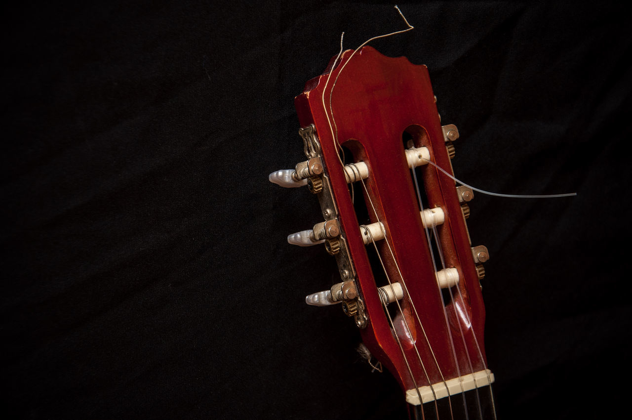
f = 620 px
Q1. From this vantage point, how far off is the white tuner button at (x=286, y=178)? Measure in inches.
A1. Roughly 13.4 in from the viewpoint.

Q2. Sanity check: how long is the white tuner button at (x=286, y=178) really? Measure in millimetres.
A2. Approximately 21 mm.

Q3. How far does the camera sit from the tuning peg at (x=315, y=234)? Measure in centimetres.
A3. The tuning peg at (x=315, y=234) sits about 33.7 cm away.

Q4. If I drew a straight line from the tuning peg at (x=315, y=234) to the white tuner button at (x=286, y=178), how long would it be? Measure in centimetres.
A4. 3.5 cm or so.

